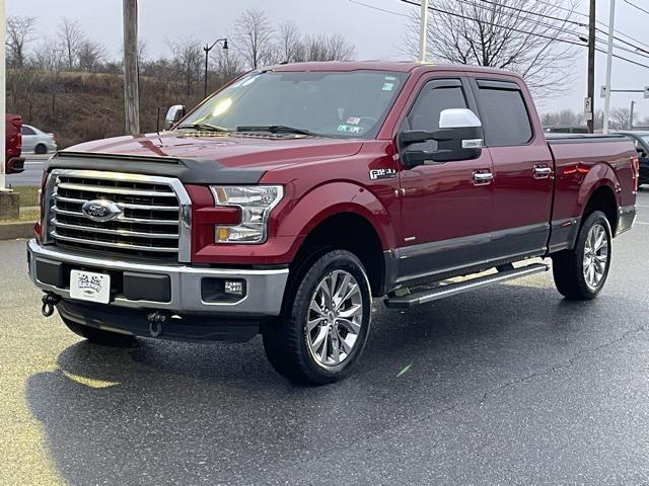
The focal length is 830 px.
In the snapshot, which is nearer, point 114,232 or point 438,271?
point 114,232

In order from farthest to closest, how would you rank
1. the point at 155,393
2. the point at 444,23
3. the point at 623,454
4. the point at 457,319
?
1. the point at 444,23
2. the point at 457,319
3. the point at 155,393
4. the point at 623,454

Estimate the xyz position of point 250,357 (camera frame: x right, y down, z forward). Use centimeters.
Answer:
(-48, 76, 544)

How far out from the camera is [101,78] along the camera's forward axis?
245 feet

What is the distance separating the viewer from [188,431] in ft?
13.4

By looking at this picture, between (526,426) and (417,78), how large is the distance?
8.50ft

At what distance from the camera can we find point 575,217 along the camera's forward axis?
730 centimetres

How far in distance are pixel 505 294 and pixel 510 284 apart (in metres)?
0.59

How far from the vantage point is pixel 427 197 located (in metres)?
5.46

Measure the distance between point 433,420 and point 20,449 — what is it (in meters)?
2.04

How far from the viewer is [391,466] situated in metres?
3.70

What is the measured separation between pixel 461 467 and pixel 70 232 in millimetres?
2565

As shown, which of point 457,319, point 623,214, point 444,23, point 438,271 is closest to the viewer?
point 438,271

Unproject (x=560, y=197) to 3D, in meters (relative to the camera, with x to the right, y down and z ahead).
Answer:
(2.00, -0.38, 7.01)

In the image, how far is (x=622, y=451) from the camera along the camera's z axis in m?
3.98

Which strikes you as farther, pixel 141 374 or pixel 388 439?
pixel 141 374

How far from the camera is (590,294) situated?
7.70 m

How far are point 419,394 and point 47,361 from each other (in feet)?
7.64

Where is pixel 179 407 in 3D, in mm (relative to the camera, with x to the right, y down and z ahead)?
(-772, 881, 4422)

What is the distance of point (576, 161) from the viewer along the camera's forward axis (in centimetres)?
721

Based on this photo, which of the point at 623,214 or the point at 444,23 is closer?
the point at 623,214

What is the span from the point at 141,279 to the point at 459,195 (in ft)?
7.94

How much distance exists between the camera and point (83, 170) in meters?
4.68
